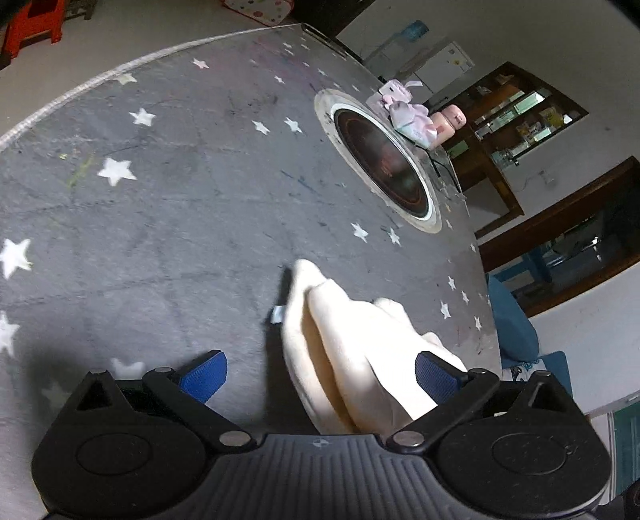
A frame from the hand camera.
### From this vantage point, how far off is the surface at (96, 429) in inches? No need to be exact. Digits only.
2

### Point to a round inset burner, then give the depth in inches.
(380, 160), 18 in

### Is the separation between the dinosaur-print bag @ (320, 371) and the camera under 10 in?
Not in the image

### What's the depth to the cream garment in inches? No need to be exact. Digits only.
6

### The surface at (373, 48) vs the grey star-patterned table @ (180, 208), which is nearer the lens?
grey star-patterned table @ (180, 208)

